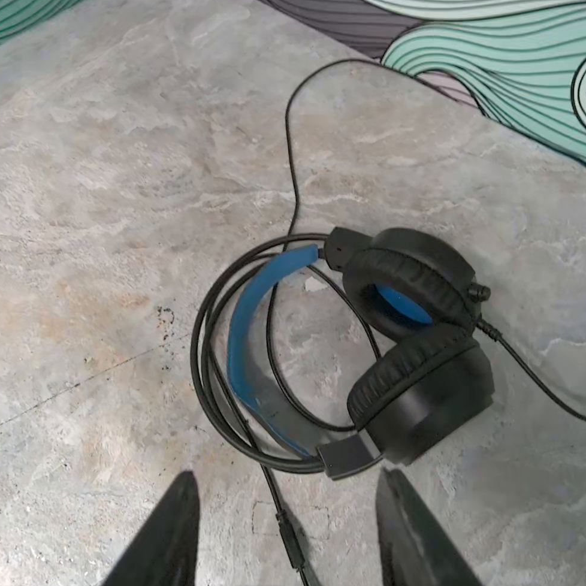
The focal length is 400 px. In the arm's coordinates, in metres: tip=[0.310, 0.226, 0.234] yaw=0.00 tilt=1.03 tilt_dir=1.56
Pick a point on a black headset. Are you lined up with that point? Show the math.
Black headset: pixel (411, 343)
Spot straight below the gripper: (277, 520)
Gap right in the picture ≈ 0.083 m
Gap up in the picture ≈ 0.086 m
Picture right, in the arm's axes = (cos(yaw), sin(yaw)) = (cos(0.00), sin(0.00)) = (1.000, 0.000)
Picture up, in the arm's axes = (-sin(yaw), cos(yaw)) = (0.000, 1.000)
Move = gap right × picture right + gap up × picture up = 0.083 × (1.000, 0.000) + 0.086 × (0.000, 1.000) = (0.083, 0.086) m
Goal = tip + move = (0.310, 0.226) + (0.083, 0.086) = (0.393, 0.312) m
Length of the move = √(0.083² + 0.086²) = 0.120 m
Lined up (within 0.02 m)? 0.120 ≥ 0.02, so no
